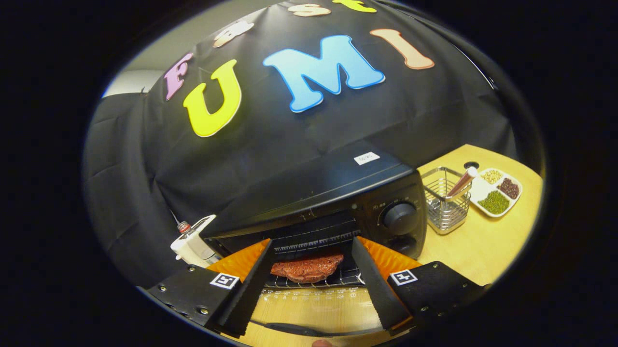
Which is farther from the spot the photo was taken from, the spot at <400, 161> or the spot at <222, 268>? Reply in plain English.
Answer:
The spot at <400, 161>.
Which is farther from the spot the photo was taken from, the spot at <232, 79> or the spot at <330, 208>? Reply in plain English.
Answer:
The spot at <232, 79>.
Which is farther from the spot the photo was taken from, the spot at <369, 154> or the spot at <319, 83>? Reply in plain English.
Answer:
The spot at <319, 83>.
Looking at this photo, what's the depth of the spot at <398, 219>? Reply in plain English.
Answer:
Close to 5.1 inches.
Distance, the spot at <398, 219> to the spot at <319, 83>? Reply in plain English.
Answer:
I'd say 18.0 inches.
